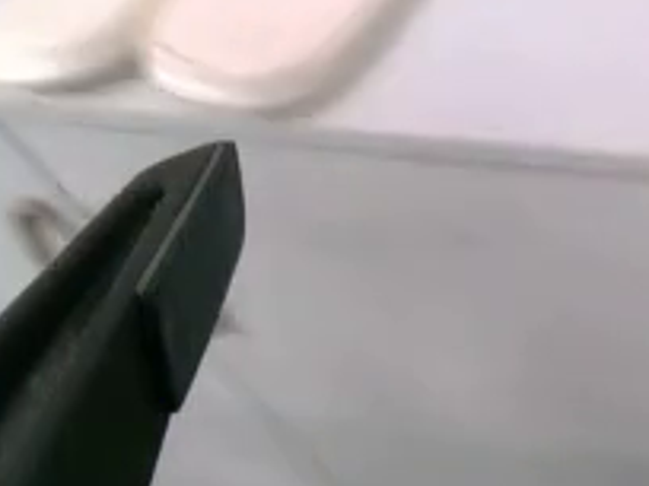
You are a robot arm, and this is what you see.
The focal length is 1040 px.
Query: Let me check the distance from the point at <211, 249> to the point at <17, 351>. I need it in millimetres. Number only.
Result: 31
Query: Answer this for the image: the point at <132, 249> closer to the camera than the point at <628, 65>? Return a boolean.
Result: true
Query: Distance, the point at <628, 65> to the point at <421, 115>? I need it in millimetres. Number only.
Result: 76
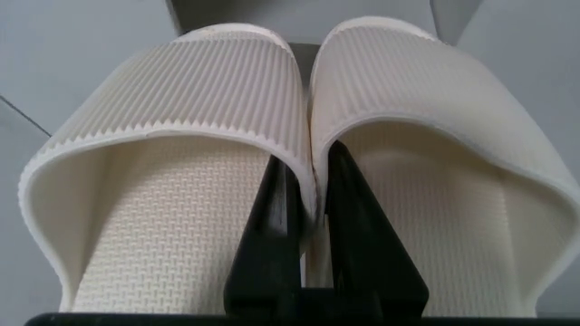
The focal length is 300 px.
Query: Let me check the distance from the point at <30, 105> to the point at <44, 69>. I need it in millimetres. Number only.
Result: 91
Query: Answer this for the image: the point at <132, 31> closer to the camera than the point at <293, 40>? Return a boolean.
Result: true
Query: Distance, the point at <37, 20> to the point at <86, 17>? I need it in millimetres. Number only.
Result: 49
